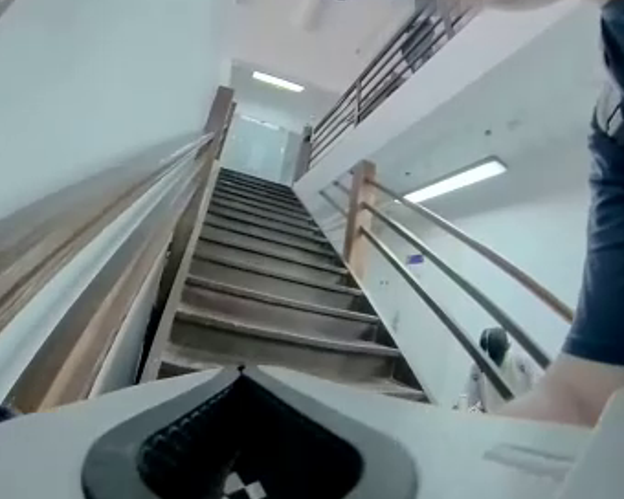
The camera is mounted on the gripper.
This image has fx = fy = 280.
What's the range from the camera to pixel column 79, row 237, in m?
0.22
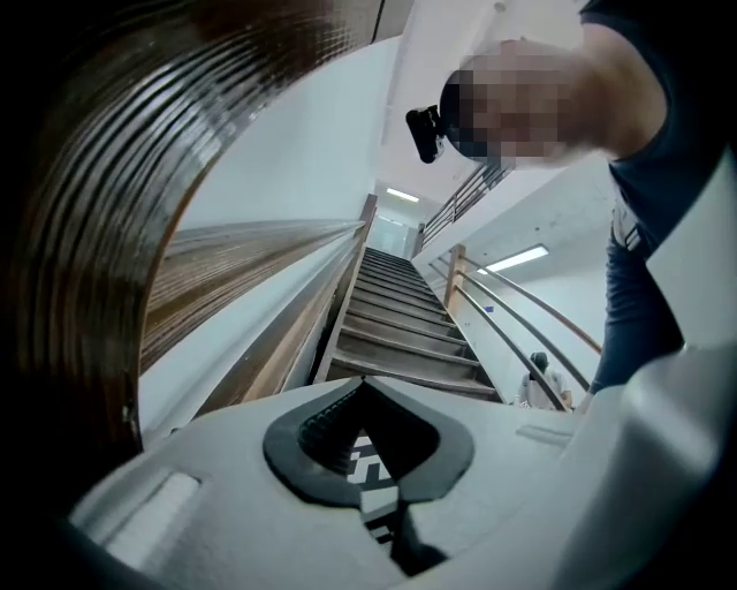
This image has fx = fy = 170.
What's the range from the camera to pixel column 477, row 251, in m?
2.51
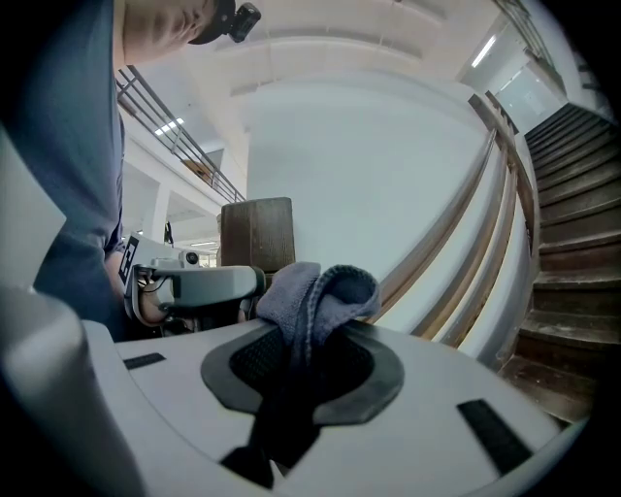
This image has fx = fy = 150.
What's the range from the camera to pixel column 236, row 230, in m?
0.28
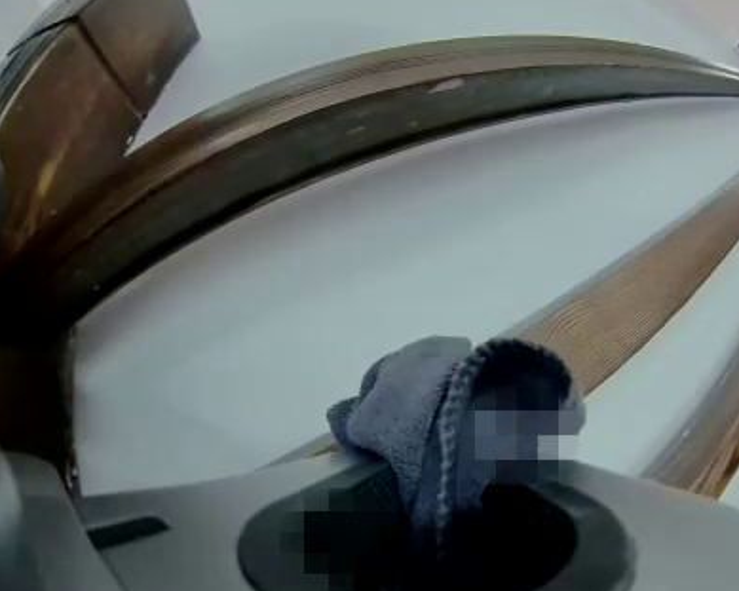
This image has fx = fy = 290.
What's the range from the camera to pixel column 603, row 221, in m?
0.20
